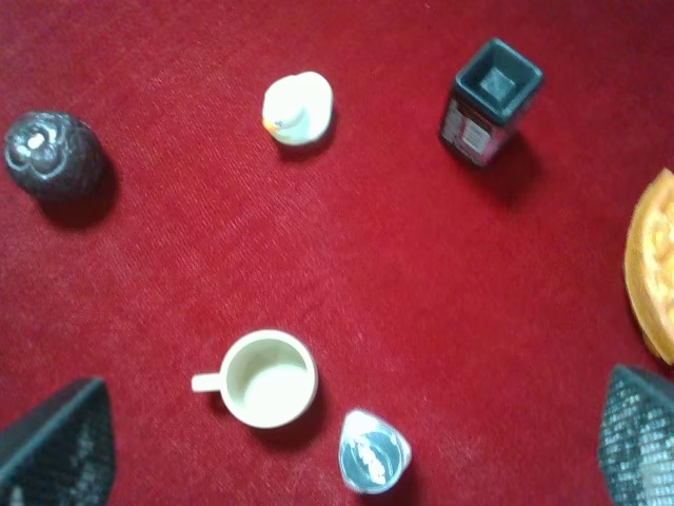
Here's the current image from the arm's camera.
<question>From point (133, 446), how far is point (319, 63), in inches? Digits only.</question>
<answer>11.4</answer>
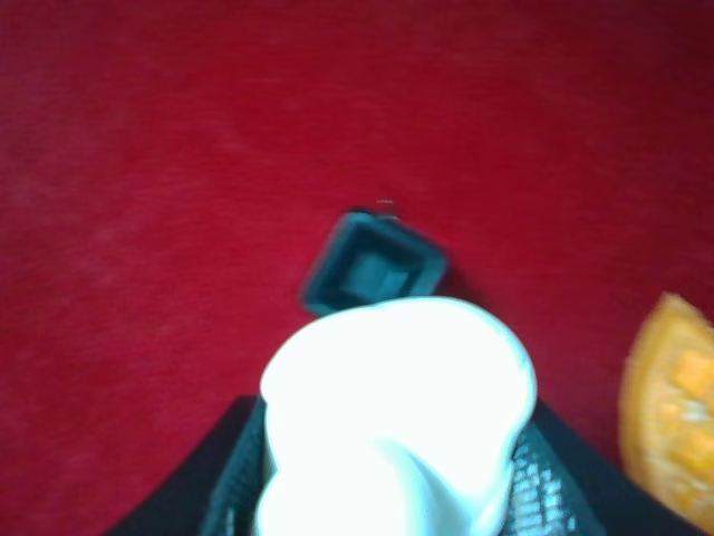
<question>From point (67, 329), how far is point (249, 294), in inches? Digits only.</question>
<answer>3.4</answer>
